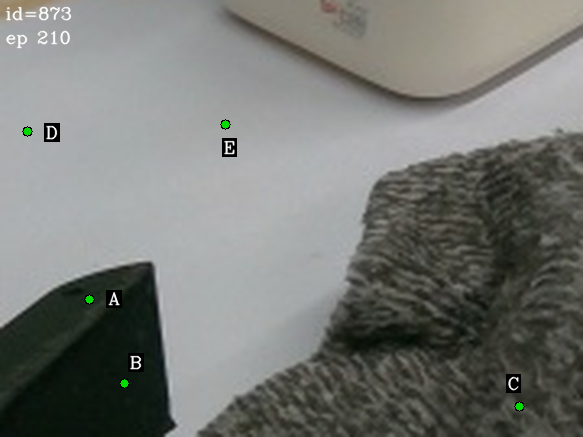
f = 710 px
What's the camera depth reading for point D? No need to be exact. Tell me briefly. 32 cm or so.
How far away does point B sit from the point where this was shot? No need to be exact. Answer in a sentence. I'd say 9 cm.
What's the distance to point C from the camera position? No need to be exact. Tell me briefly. About 10 cm from the camera.
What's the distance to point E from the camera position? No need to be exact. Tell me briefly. Around 31 cm.
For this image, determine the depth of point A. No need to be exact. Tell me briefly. About 9 cm.
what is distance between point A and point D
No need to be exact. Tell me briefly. Close to 25 cm.
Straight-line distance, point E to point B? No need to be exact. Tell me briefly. roughly 23 cm
